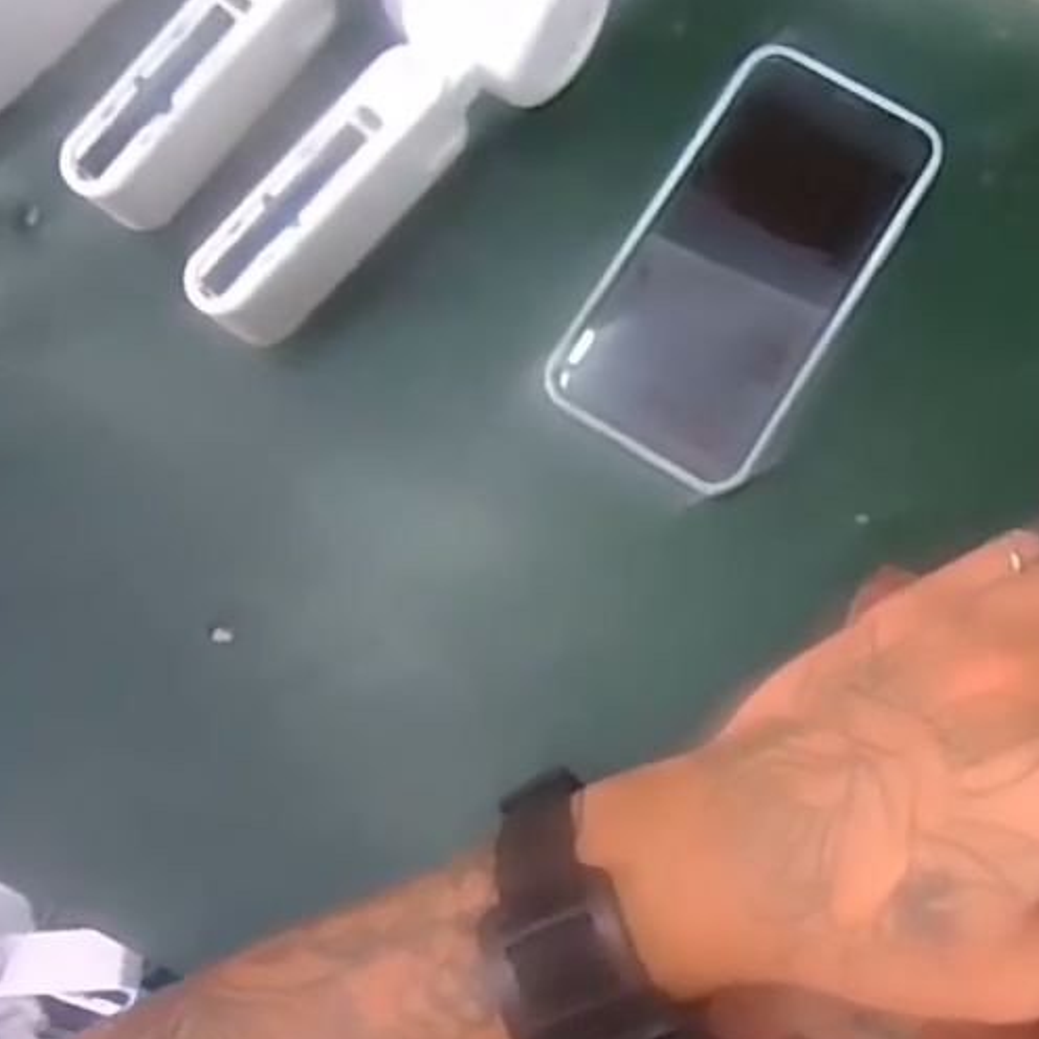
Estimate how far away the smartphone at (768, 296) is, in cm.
38.6
